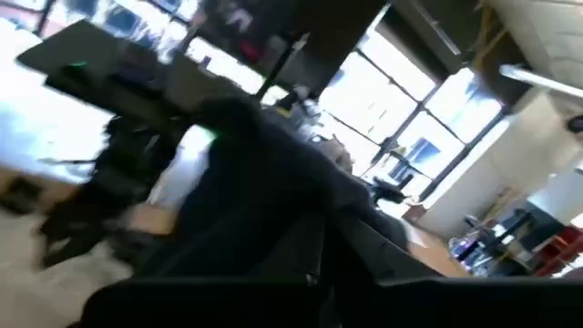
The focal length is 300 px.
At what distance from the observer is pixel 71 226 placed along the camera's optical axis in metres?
0.389

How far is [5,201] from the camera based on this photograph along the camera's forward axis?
0.370 m

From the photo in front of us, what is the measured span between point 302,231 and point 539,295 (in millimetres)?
53

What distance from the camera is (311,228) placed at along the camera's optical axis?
0.082m

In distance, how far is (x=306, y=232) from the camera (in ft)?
0.261

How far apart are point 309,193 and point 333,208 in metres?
0.011

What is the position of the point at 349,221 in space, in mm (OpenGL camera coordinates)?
(16, -17, -88)

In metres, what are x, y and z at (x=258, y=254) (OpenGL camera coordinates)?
(-0.013, -0.031, -0.103)

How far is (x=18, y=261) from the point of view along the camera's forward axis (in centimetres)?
33.8

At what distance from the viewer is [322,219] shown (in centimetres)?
9.1

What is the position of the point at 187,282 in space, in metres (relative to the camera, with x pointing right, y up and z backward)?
(-0.013, -0.014, -0.035)

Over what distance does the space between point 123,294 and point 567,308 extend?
0.053 metres

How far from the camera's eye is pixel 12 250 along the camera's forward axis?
0.341 m

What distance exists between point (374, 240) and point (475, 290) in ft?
0.133

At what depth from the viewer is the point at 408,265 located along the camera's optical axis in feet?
0.206

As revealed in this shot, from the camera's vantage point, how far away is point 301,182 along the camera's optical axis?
0.108m
